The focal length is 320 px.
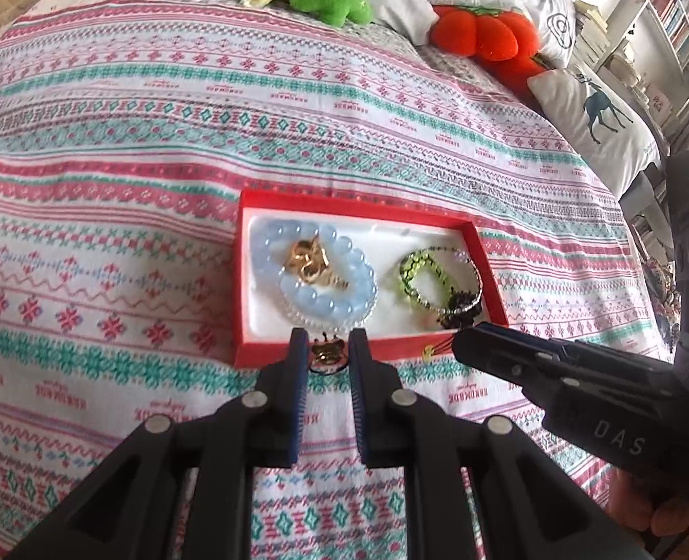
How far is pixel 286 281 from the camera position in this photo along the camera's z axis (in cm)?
17.4

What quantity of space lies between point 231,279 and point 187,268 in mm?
31

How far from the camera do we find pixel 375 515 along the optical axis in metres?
0.162

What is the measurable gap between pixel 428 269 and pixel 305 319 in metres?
0.102

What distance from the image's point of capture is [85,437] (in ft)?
0.382

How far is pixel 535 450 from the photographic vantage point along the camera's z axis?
0.059m

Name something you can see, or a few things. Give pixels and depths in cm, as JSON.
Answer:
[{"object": "gold charm", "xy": [326, 354], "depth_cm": 13.0}]

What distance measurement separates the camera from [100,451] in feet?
0.388

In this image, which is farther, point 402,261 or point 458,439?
point 402,261

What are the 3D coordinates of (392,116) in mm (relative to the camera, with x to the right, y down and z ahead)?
(62, -201, 352)

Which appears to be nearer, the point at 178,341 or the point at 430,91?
the point at 178,341

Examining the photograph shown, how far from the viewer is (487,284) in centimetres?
22.5

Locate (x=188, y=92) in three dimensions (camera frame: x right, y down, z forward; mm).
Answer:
(-156, -188, 249)

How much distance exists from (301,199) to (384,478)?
19.0cm

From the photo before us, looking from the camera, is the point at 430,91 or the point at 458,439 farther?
the point at 430,91

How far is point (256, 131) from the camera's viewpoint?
252 mm

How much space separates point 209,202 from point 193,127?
0.258 feet

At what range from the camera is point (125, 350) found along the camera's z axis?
0.142m
